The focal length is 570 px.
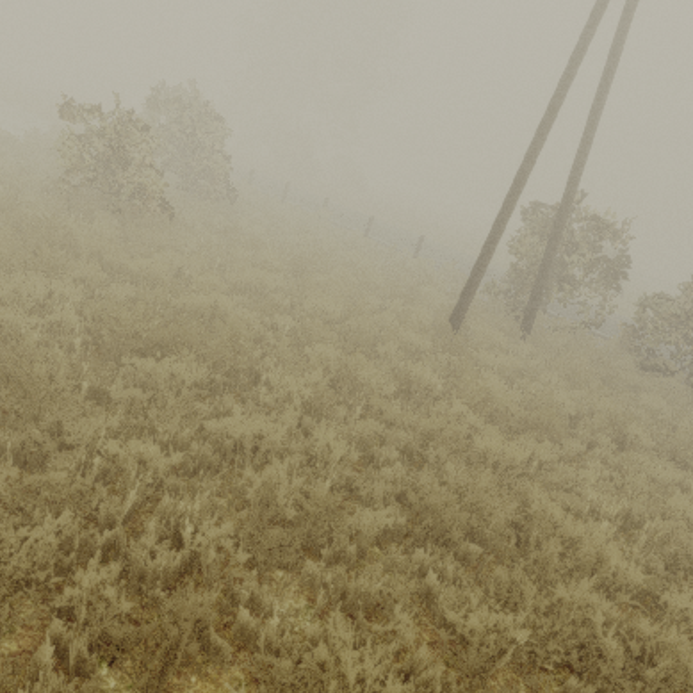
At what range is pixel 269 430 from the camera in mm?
5395

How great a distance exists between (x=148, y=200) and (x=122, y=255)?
4.05 m

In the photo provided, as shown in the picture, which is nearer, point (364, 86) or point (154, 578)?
point (154, 578)

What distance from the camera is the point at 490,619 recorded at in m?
3.82

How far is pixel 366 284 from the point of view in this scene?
1375cm

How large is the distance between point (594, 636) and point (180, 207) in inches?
557

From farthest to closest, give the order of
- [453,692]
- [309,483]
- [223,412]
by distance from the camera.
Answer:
[223,412]
[309,483]
[453,692]

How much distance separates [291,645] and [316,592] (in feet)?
2.33

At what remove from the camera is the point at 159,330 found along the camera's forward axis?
6510 millimetres

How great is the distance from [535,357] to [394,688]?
1043cm

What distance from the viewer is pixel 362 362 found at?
305 inches

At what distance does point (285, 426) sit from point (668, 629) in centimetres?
374

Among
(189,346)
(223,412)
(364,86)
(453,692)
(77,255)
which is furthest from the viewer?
(364,86)

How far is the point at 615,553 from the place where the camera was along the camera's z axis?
5.07 m

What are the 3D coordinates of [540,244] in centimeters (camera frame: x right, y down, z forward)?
(504, -267, 1495)

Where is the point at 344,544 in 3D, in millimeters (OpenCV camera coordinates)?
(-20, 1627, 4744)

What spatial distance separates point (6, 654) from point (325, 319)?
751 centimetres

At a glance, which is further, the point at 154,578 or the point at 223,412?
the point at 223,412

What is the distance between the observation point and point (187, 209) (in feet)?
51.4

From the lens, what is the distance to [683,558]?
627cm

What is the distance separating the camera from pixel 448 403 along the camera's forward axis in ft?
27.1

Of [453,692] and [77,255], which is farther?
[77,255]
